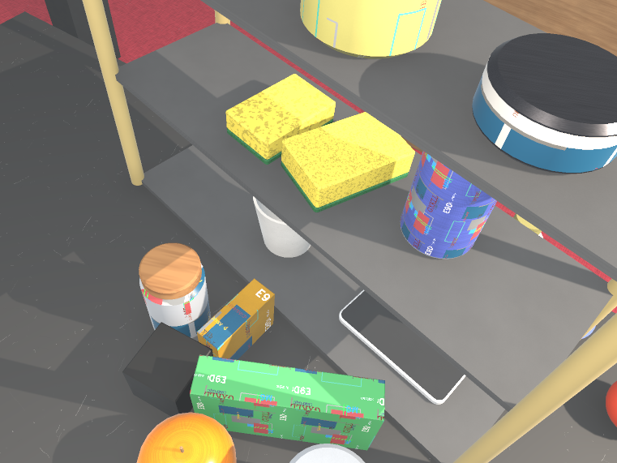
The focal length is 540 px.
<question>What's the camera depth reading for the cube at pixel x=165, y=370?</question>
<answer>496 mm</answer>
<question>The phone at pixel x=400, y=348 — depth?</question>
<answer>574 mm</answer>
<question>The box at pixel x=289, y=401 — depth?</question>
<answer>456 mm</answer>
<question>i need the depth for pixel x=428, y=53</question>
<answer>351 mm</answer>
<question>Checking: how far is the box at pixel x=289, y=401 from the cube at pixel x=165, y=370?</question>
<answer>122 mm</answer>
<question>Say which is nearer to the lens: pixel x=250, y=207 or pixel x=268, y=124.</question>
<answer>pixel x=268, y=124</answer>
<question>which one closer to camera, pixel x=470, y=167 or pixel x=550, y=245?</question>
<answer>pixel x=470, y=167</answer>
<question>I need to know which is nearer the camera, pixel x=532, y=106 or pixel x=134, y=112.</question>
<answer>pixel x=532, y=106</answer>
